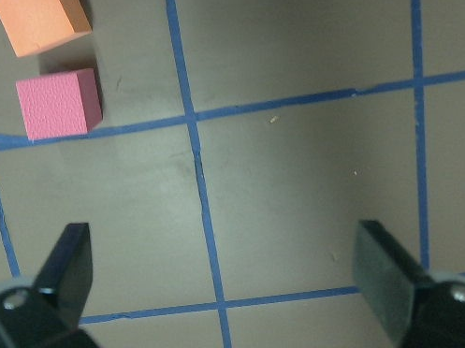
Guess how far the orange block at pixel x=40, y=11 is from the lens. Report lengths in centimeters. 39.3 cm
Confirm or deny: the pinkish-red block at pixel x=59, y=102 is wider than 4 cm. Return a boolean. True
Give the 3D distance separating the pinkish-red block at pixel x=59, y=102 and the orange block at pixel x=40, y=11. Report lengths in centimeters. 8.4 cm
